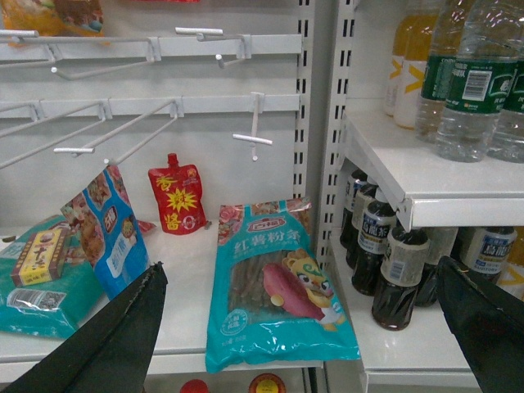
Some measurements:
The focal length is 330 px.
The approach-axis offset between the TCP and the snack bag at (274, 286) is 11 in.
